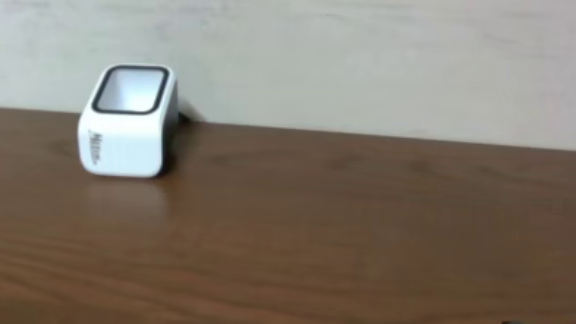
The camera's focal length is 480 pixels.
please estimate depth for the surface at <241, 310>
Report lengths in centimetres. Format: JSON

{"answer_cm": 32.7}

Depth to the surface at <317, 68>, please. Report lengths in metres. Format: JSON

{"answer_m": 0.580}

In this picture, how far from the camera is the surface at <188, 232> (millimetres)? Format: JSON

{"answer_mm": 407}

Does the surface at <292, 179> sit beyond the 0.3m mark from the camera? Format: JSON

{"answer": true}

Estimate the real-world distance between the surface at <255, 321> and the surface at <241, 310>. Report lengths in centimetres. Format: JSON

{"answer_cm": 1.5}

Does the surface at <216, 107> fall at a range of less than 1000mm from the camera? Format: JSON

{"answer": true}

